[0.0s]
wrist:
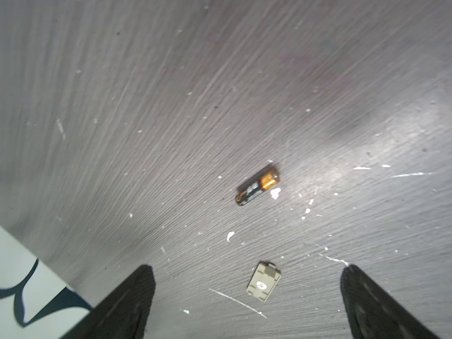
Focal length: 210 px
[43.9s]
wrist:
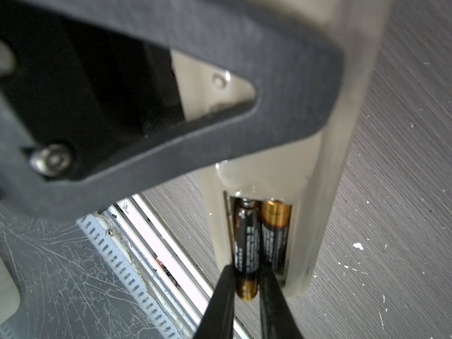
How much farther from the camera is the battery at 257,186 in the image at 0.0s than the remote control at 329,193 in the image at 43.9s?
10.1 cm
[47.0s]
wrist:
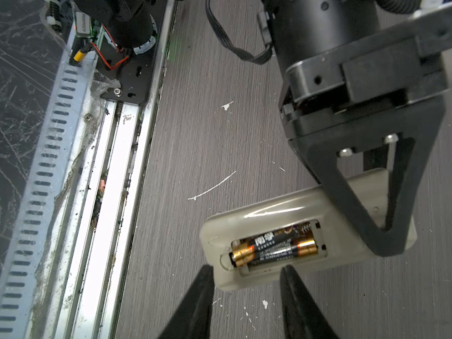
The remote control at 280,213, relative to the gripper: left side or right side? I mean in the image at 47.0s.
right
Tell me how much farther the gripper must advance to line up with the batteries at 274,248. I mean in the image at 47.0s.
3.0 cm
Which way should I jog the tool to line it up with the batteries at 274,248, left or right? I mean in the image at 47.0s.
right
